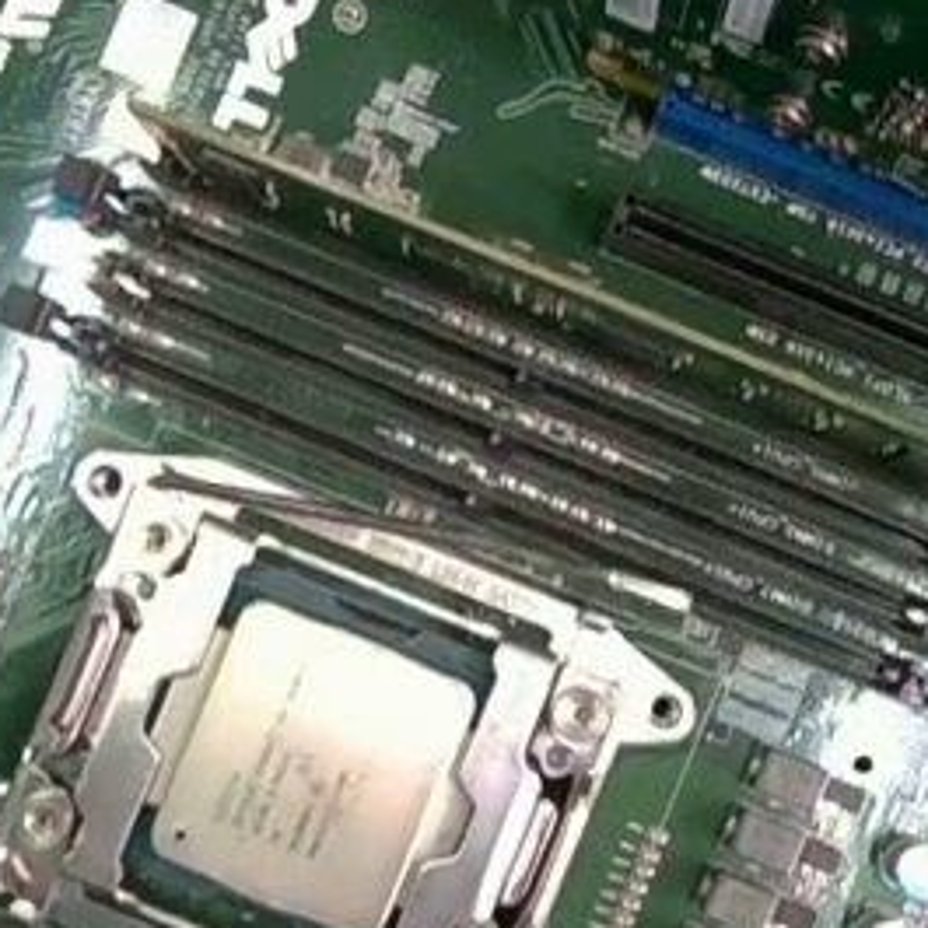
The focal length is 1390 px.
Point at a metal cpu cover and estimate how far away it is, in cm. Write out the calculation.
Position in the image: (323, 751)
Opposite edges: (63, 662), (566, 866)
Size in pixels = √((566 - 63)² + (866 - 662)²) = 543 px
True size ≈ 8.2 cm
Depth = focal length · true size / size in pixels = 1390 · 8.2 / 543 = 21.0 cm
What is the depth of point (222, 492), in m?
0.207
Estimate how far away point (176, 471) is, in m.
0.209
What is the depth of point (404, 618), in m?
0.212
